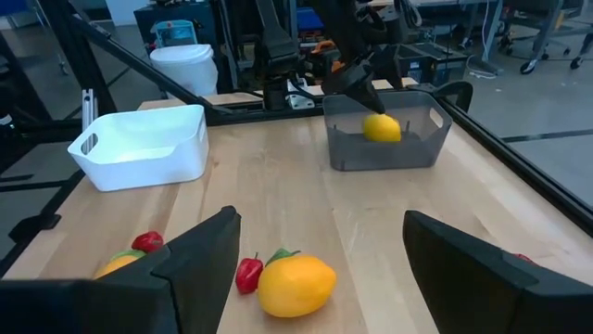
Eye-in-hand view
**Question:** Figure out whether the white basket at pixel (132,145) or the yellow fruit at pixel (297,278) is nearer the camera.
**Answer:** The yellow fruit.

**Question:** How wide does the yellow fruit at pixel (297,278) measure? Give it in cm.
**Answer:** 7.5 centimeters.

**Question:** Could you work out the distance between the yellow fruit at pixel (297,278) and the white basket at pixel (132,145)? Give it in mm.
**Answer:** 457 millimeters.

